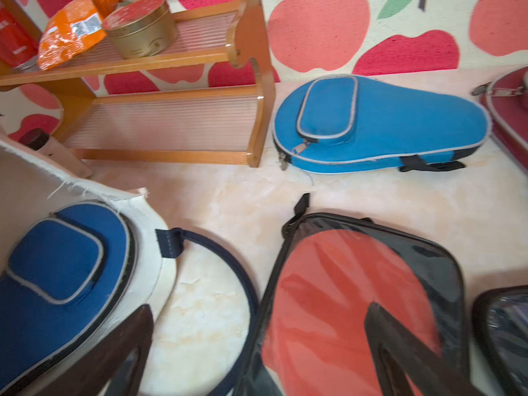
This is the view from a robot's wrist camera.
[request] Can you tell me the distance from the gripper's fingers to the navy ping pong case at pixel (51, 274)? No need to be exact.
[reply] 14 inches.
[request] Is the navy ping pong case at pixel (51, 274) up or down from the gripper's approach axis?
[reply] Down.
